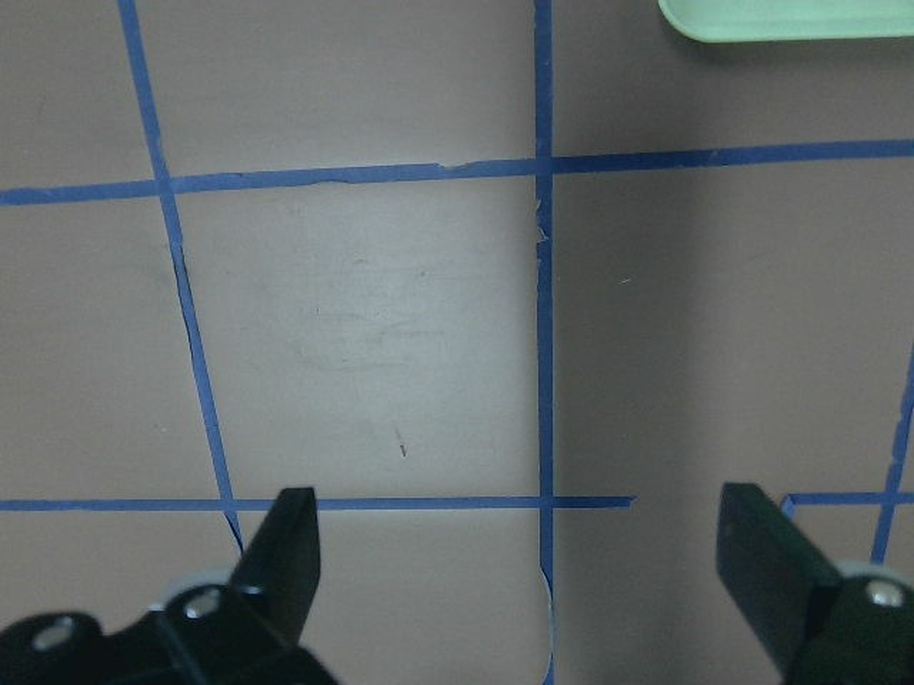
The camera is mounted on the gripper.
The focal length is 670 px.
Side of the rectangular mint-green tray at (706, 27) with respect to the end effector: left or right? right
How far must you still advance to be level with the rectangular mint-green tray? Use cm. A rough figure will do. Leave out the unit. 25
